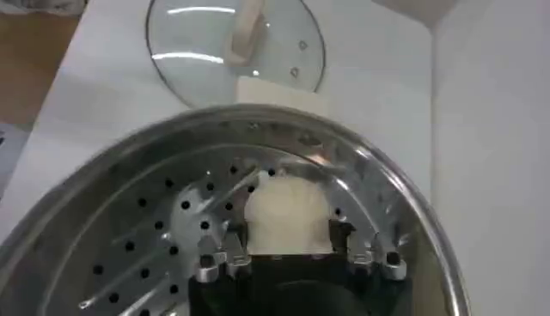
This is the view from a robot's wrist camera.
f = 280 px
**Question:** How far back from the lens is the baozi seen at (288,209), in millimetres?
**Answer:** 199 mm

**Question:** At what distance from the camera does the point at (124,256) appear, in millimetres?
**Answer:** 206 mm

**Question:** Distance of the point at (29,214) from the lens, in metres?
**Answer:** 0.135 m

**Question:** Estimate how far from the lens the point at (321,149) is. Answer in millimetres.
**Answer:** 223 mm

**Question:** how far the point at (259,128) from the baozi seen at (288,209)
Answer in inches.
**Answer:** 2.5 in

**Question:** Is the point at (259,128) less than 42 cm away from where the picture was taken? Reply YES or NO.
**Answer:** YES

